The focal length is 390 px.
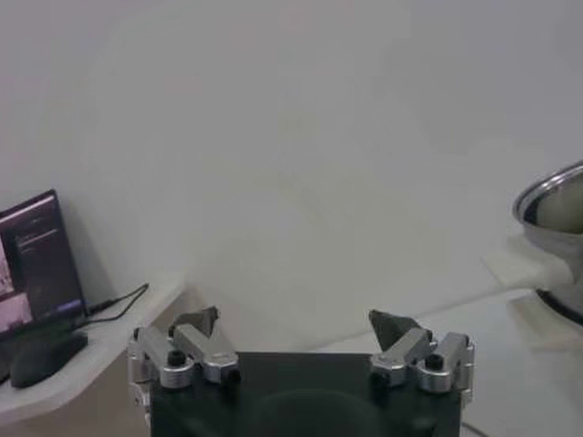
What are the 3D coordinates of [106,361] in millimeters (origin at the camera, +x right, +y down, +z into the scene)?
(-234, 180, 481)

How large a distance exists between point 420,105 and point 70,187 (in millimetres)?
659

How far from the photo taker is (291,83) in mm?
653

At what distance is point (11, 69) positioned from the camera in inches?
28.35

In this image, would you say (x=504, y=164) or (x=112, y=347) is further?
(x=504, y=164)

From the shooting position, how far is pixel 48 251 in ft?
2.42

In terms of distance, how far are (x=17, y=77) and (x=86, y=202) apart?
0.877ft

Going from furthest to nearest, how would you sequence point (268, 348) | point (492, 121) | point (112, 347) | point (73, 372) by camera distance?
point (268, 348) > point (492, 121) > point (112, 347) > point (73, 372)

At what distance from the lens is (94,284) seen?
0.78m

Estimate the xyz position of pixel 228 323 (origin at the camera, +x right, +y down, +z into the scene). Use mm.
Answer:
(-122, 202, 747)

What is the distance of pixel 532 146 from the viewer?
2.030ft

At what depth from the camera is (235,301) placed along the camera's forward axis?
0.74 meters

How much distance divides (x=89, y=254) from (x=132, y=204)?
0.475ft

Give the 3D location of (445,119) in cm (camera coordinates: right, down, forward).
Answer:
(24.6, -15.8, 62.9)

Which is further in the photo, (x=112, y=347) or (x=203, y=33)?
(x=203, y=33)

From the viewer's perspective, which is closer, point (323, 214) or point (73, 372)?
point (73, 372)

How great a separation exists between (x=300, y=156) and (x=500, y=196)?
0.33 metres

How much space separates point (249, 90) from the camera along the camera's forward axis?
66.4 centimetres

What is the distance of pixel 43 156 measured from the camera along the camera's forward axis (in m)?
0.74

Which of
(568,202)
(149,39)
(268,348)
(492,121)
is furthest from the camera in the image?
(268,348)

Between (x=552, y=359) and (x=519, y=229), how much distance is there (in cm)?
23.2

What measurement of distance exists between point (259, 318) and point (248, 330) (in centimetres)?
3.4

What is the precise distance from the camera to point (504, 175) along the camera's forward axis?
63.2cm
